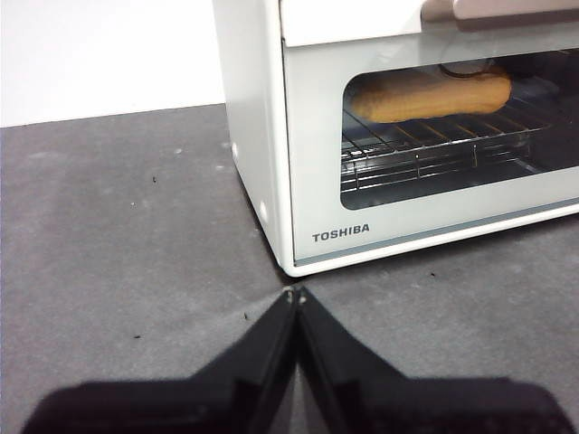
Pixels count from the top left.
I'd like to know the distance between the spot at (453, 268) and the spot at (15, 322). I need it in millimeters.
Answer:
~319 mm
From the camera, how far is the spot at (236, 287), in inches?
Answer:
~12.2 in
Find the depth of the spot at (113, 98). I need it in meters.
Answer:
~0.665 m
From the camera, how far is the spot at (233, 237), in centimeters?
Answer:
~36.6 cm
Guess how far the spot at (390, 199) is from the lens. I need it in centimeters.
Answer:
~27.6 cm
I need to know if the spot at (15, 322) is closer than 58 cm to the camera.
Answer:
Yep
